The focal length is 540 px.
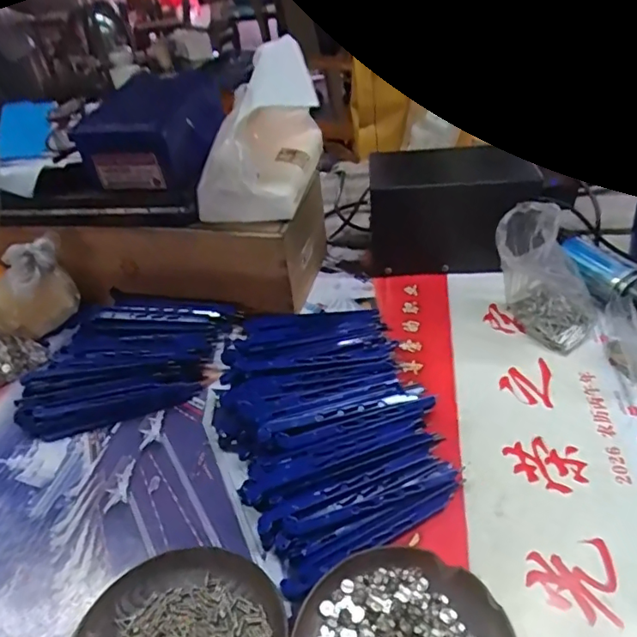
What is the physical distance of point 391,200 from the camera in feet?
1.863

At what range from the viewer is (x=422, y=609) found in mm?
301

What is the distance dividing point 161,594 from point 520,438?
10.43 inches

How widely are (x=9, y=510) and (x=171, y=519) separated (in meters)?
0.122

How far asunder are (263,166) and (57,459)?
1.011ft

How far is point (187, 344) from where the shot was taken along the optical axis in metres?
0.490

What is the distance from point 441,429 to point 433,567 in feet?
0.381

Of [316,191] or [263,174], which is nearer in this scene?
[263,174]

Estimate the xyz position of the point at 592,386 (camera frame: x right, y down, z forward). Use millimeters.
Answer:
(219, 55, 435)

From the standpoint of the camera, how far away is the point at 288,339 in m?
0.490

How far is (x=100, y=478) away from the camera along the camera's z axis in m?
0.411

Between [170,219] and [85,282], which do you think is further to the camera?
[85,282]

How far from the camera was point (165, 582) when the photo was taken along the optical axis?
12.98 inches

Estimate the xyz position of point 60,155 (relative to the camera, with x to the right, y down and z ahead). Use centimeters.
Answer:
(-24.9, -15.7, 52.5)

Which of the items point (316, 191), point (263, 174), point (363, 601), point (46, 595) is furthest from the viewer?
point (316, 191)

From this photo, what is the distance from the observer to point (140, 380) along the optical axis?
1.536 ft

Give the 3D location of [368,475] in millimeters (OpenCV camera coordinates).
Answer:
(34, 107, 370)

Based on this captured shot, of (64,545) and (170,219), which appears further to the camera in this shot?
(170,219)

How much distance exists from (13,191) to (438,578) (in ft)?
1.589

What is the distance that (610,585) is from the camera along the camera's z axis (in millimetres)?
314

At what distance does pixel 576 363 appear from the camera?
1.499ft

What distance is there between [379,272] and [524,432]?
0.247 m

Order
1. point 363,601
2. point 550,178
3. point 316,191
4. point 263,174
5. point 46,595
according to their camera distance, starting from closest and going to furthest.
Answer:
point 363,601 < point 46,595 < point 263,174 < point 316,191 < point 550,178
